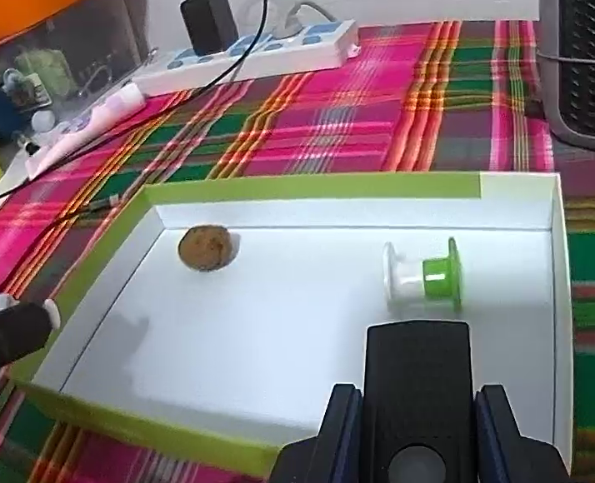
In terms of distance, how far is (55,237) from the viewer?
1.227 ft

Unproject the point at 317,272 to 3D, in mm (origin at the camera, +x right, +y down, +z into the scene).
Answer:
(10, 15, 255)

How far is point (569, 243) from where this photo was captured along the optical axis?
223 millimetres

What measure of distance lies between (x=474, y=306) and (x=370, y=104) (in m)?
0.220

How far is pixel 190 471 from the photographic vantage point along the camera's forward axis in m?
0.192

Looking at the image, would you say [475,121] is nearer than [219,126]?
Yes

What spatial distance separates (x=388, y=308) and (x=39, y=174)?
1.346 ft

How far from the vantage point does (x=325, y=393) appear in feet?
0.661

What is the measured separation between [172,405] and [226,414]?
0.095 feet

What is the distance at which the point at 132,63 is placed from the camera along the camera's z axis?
0.683 m

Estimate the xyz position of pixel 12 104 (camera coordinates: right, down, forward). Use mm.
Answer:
(-413, -192, 628)

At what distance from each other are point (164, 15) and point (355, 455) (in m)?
0.719

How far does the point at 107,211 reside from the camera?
1.231ft

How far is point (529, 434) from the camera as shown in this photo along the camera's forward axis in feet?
0.521

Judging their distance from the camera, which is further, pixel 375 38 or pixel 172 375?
pixel 375 38

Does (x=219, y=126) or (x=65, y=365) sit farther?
(x=219, y=126)

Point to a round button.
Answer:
(417, 474)

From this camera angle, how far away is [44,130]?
60.2 centimetres
